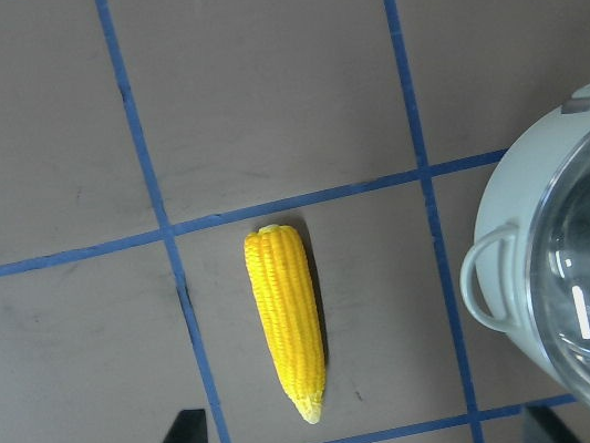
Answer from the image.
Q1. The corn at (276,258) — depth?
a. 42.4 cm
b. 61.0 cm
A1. a.

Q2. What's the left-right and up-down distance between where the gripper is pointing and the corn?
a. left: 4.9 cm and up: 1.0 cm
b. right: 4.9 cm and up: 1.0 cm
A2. a.

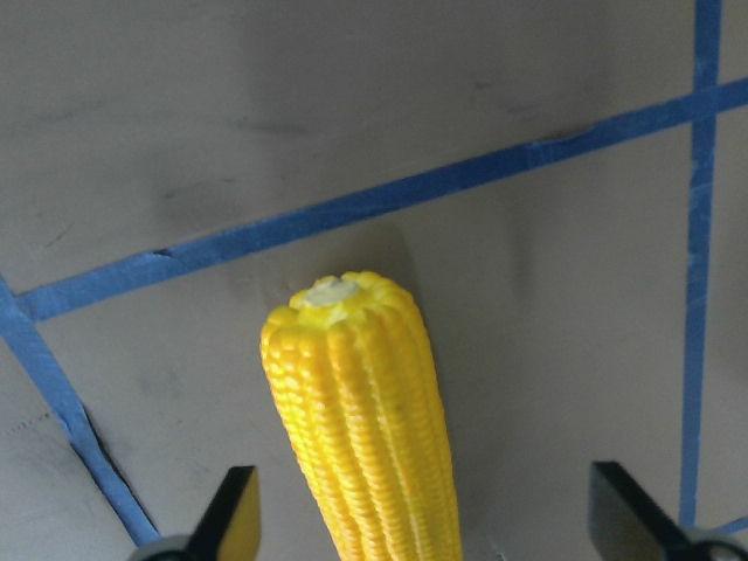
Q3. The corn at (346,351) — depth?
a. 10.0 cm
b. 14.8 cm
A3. b.

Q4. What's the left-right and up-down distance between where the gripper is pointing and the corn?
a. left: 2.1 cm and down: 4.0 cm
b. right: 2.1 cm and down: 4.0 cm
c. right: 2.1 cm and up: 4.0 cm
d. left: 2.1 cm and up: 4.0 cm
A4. d.

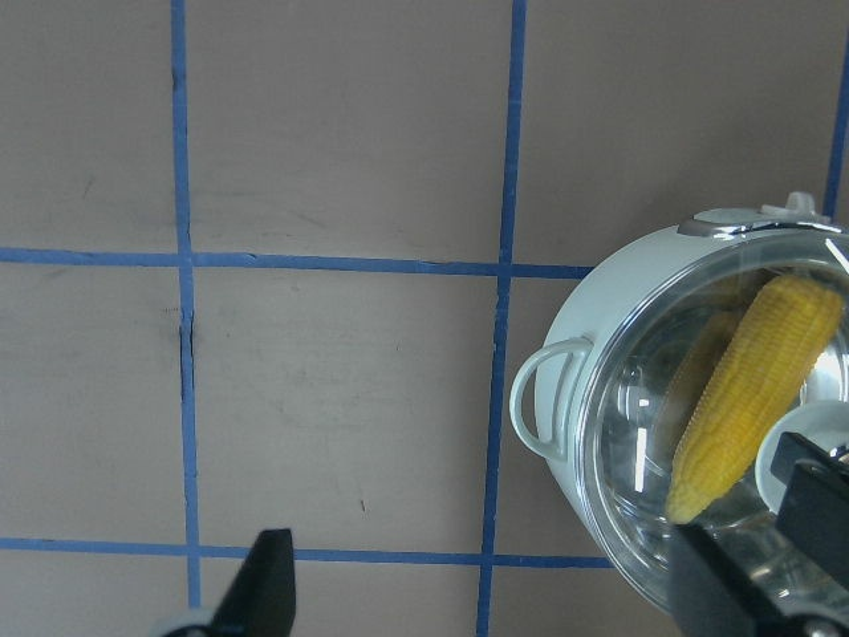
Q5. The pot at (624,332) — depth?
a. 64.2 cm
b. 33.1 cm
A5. b.

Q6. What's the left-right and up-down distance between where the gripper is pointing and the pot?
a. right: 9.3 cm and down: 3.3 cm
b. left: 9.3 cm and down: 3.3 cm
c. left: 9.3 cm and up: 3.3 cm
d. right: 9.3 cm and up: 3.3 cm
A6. d.

